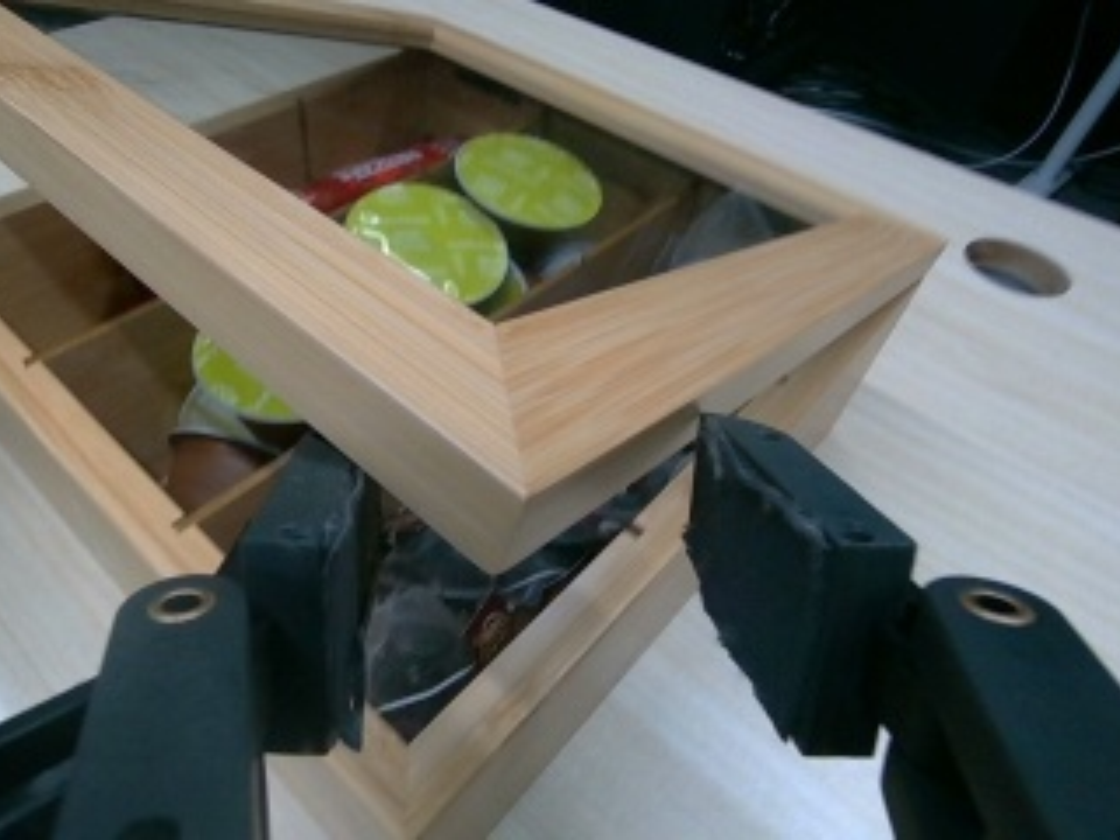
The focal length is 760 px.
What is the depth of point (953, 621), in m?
0.06
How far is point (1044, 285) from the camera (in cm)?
38.5
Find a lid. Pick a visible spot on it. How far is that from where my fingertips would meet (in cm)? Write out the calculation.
Where the fingertips would meet: pixel (531, 477), depth ~ 11.2 cm
Lid: pixel (414, 218), depth ~ 24.7 cm
Ahead = object depth - fingertip depth = 24.7 - 11.2 = 13.5 cm
Right of the fingertips ~ -2.7 cm
Down from the fingertips ~ -7.4 cm
Total distance = sqrt(ahead**2 + right**2 + down**2) = sqrt(13.5**2 + (-2.7)**2 + (-7.4)**2) = 15.6 cm
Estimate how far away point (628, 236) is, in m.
0.25
